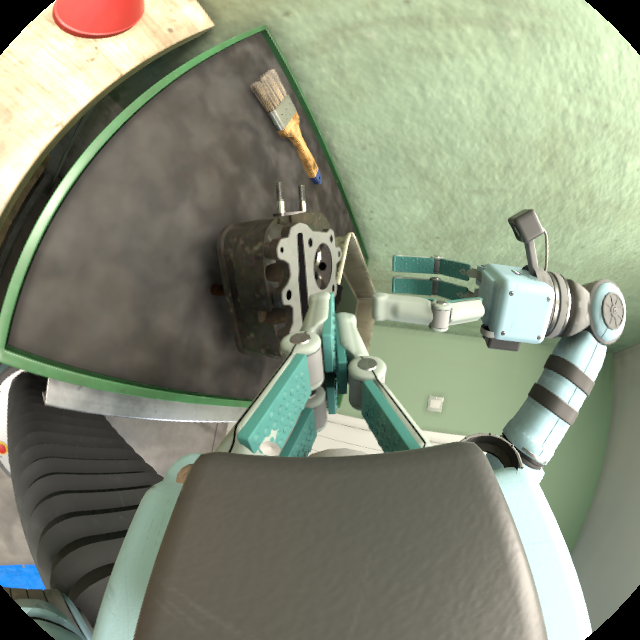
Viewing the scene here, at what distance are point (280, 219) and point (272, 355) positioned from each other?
116mm

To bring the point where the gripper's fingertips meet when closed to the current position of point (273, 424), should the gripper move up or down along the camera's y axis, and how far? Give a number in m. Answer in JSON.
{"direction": "down", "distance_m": 0.017}

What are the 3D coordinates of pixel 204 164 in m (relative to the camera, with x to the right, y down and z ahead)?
(-0.107, -0.145, 0.184)

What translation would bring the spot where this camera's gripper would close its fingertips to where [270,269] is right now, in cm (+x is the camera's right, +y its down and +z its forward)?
(-4.7, -5.1, 6.0)

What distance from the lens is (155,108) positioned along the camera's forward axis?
0.118 m

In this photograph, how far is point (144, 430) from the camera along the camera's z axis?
0.979m

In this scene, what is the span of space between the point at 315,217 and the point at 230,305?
119 mm

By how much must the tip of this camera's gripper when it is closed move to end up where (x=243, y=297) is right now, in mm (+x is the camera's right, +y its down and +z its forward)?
(-69, -29, 63)

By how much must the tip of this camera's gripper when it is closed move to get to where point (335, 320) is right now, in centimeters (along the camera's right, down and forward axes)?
(0.1, -1.1, 0.2)

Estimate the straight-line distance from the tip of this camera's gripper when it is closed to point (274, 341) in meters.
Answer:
0.087

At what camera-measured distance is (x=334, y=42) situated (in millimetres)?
191

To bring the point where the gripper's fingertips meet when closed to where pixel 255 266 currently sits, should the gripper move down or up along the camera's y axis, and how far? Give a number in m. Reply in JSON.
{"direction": "up", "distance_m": 0.051}

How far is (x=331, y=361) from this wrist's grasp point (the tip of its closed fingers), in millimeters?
34

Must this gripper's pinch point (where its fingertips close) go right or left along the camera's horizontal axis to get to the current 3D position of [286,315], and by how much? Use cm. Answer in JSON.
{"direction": "left", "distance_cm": 3.5}

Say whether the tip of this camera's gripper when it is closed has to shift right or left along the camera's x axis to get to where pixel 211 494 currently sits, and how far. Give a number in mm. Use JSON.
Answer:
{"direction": "left", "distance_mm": 17}

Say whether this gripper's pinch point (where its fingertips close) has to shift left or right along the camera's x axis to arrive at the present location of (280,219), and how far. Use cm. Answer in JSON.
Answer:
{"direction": "left", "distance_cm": 3.8}

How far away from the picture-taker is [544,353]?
103.1 centimetres

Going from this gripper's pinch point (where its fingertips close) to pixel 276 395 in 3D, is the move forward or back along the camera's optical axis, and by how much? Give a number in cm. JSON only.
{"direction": "back", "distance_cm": 6.7}

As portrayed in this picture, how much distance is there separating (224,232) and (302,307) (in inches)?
3.76

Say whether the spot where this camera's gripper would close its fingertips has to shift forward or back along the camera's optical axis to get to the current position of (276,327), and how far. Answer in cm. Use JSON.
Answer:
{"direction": "forward", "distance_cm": 6.8}
